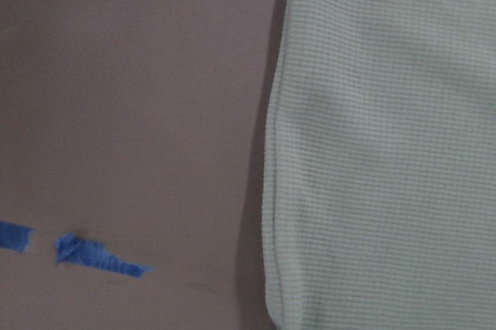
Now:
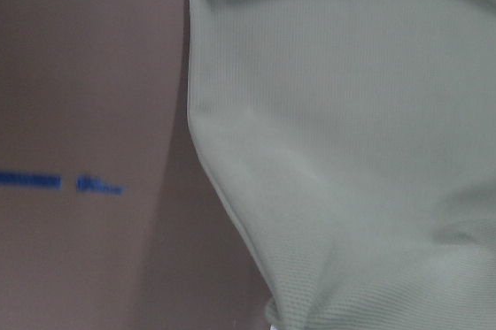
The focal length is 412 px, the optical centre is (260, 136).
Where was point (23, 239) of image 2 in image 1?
out of view
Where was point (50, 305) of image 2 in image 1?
out of view
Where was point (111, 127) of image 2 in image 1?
[125, 210]
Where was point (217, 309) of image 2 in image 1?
out of view
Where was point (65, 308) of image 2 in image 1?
out of view
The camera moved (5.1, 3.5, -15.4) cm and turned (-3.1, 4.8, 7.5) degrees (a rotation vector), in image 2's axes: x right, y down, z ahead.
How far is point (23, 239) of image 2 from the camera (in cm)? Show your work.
In image 1: out of view, so can't triangulate
Estimated depth ≈ 30.8 cm
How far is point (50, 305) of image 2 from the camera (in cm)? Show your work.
In image 1: out of view, so can't triangulate
Estimated depth ≈ 31.4 cm
